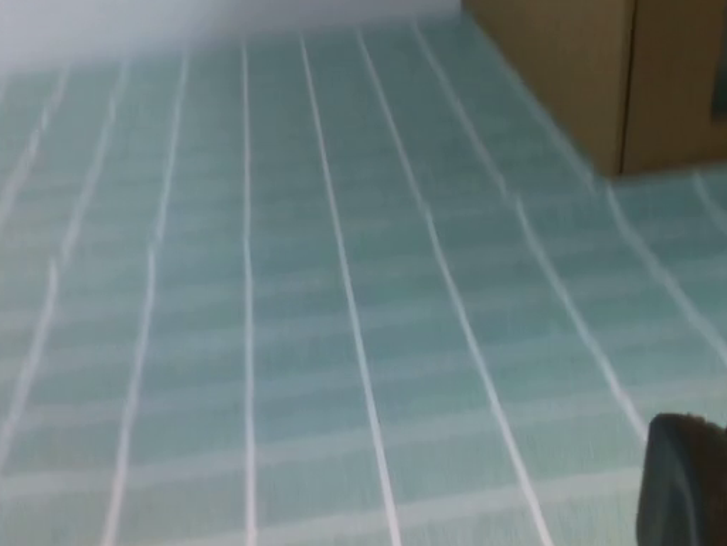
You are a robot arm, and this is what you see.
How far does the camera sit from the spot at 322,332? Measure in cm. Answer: about 39.4 centimeters
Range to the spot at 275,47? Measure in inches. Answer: about 28.9 inches
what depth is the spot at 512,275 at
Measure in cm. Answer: about 40.9 centimeters
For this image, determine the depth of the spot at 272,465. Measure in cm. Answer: about 32.7 centimeters
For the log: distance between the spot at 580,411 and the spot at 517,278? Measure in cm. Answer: about 9.6 centimeters
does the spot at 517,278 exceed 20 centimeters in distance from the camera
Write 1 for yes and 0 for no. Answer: 1
